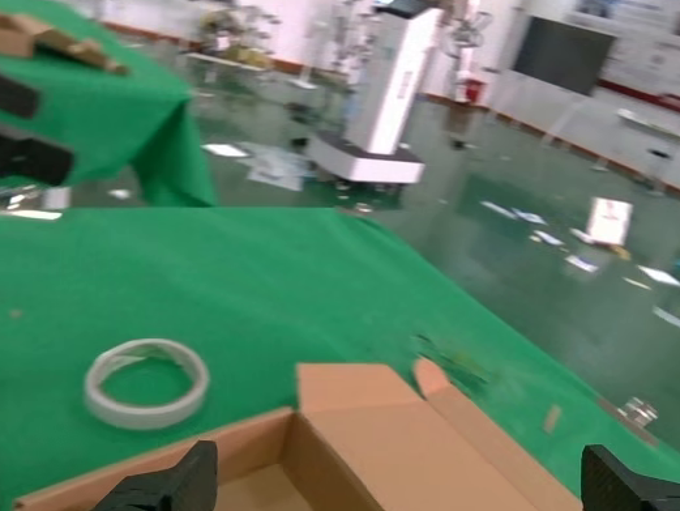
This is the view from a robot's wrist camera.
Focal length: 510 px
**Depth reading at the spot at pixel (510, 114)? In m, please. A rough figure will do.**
6.5 metres

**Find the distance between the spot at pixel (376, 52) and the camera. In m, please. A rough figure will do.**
2.9 metres

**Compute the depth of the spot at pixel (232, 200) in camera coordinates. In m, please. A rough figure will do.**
2.6 metres

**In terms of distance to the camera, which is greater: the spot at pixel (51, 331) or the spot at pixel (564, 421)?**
the spot at pixel (564, 421)

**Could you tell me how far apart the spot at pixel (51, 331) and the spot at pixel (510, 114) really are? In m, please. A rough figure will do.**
6.8 metres

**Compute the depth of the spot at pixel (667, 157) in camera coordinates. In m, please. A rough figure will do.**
5.4 metres

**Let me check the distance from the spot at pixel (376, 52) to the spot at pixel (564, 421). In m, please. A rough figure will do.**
2.7 metres

